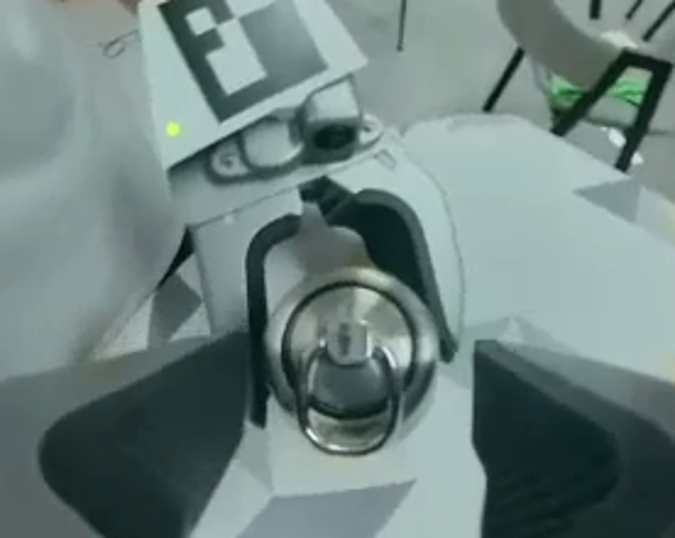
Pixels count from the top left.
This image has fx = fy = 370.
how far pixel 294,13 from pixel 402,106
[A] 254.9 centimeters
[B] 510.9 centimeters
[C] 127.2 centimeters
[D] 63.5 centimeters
[C] 127.2 centimeters

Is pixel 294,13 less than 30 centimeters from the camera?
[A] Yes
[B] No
[A] Yes

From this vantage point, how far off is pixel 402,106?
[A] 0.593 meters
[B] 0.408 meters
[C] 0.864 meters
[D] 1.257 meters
[D] 1.257 meters

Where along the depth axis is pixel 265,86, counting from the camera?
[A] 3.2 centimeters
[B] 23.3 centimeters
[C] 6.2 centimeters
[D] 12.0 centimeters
[D] 12.0 centimeters

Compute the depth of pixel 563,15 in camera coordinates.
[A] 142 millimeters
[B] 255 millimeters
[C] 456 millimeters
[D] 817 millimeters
[C] 456 millimeters

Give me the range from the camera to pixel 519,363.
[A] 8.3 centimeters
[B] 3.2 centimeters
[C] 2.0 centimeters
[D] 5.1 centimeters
[A] 8.3 centimeters

